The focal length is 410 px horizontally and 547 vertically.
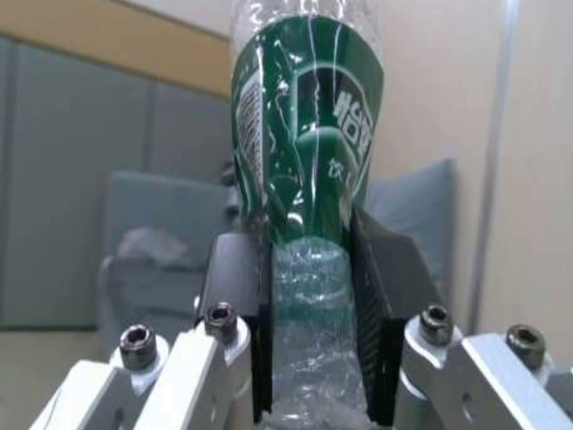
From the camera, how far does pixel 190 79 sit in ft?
6.34

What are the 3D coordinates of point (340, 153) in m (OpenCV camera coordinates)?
(0.016, -0.014, 0.129)

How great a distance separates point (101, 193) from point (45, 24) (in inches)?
21.68

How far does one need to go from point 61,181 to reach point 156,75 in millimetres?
538

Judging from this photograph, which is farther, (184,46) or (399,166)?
(184,46)

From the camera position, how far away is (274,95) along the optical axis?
0.431 feet

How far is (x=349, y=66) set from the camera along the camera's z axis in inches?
5.30

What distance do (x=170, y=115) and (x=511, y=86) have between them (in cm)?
142.2

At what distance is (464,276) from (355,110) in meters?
1.11

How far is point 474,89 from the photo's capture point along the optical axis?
3.742 ft

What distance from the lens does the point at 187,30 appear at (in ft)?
6.25

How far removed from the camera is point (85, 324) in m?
1.79

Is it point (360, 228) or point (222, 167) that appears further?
point (222, 167)

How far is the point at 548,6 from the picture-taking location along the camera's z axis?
3.200 feet

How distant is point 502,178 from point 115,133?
59.70 inches

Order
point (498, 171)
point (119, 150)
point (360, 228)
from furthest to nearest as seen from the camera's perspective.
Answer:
1. point (119, 150)
2. point (498, 171)
3. point (360, 228)

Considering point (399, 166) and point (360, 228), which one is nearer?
point (360, 228)

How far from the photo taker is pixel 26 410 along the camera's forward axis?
44.84 inches

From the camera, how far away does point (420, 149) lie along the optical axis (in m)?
1.31

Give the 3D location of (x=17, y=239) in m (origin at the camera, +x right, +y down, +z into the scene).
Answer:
(-1.108, 0.076, 1.630)

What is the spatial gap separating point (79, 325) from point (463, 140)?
1640 mm

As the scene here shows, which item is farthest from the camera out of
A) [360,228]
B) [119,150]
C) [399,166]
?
[119,150]

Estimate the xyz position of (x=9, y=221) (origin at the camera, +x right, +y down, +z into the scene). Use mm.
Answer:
(-1125, 19, 1605)
